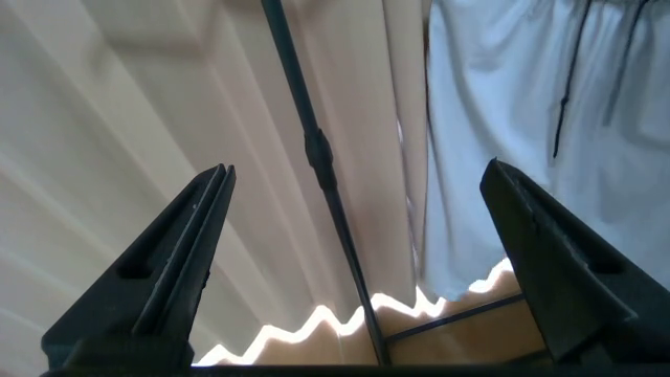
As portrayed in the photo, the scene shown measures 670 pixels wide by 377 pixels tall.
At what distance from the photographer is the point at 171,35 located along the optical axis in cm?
50.5

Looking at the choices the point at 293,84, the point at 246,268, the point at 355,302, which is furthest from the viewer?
the point at 355,302

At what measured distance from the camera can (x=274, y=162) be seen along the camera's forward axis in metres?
0.681

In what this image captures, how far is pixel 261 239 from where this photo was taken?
2.680 feet

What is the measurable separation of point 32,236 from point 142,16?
518 mm

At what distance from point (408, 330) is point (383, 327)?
3.22 inches

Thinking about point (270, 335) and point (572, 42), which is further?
point (270, 335)

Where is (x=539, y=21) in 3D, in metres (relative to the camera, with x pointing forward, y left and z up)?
(0.454, -0.277, 0.221)

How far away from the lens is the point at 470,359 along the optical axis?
38.50 inches

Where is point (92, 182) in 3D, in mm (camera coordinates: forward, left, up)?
(629, 443, 8)

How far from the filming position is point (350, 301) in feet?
3.529

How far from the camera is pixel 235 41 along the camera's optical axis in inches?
19.54

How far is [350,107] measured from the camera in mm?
640

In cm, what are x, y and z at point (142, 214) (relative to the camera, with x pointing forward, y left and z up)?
(71.3, 39.6, -5.7)

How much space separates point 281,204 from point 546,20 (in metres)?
0.580

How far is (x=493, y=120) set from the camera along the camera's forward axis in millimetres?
600

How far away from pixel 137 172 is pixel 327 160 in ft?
1.347

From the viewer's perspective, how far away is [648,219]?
0.477 meters

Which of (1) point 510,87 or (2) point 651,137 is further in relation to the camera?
(1) point 510,87

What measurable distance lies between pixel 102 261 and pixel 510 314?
3.661ft

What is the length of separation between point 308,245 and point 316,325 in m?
0.447

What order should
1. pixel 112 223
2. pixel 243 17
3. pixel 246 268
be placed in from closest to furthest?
pixel 243 17
pixel 112 223
pixel 246 268

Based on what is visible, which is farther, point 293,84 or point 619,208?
point 619,208
